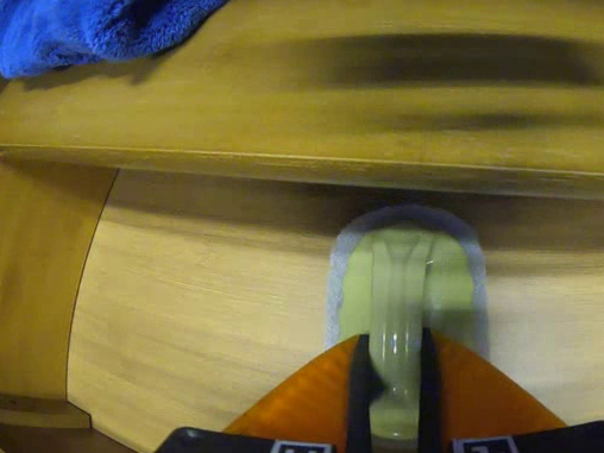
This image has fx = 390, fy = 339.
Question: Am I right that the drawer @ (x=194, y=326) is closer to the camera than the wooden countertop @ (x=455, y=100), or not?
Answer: No

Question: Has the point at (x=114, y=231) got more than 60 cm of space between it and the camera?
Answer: No

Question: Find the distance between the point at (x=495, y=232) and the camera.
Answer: 18.9 cm

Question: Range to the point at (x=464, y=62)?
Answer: 10.3 cm

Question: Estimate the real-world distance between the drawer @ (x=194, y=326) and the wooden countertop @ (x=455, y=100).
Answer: 19.9 cm

